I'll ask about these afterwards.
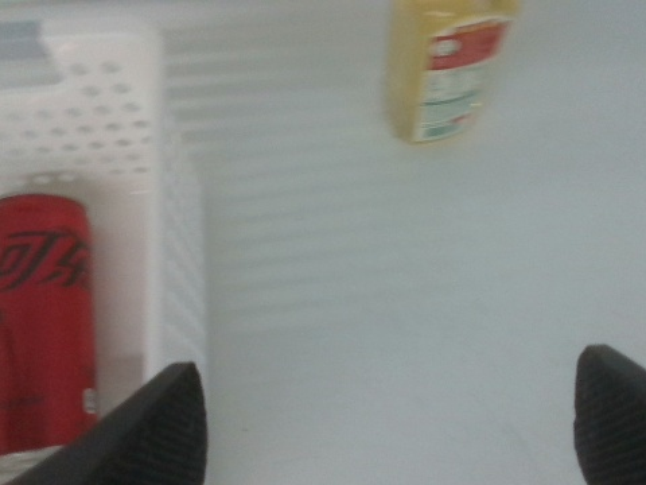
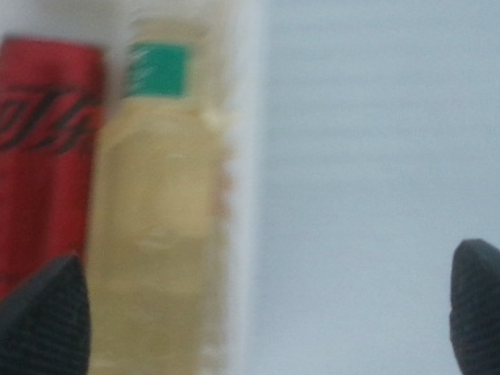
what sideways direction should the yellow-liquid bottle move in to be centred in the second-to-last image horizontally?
left

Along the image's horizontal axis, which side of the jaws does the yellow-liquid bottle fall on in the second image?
left

